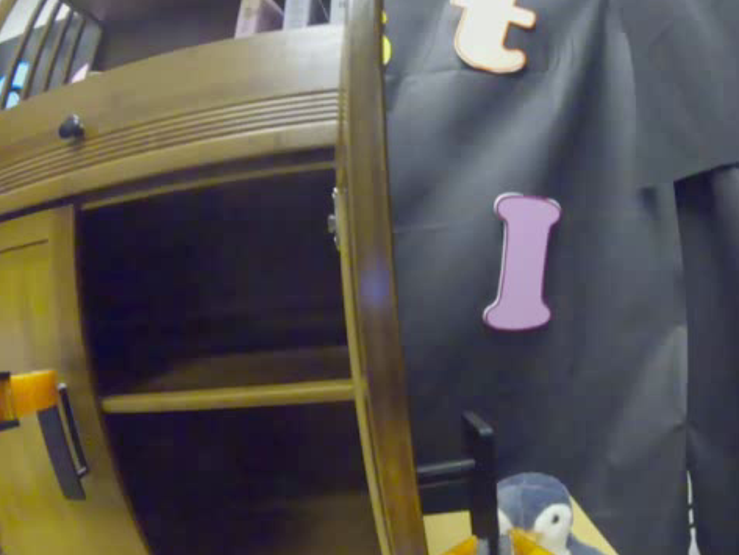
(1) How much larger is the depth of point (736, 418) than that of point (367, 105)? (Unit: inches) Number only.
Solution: 24.0
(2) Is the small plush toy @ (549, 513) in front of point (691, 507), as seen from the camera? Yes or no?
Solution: yes
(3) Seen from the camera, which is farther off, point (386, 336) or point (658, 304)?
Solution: point (658, 304)
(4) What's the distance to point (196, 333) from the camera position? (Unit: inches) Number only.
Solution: 30.6
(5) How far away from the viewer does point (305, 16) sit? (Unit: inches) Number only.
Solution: 29.3
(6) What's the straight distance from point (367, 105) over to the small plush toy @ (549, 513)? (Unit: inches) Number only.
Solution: 19.4
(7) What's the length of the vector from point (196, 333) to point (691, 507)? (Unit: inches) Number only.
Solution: 47.2
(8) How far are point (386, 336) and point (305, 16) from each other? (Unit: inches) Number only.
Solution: 32.1
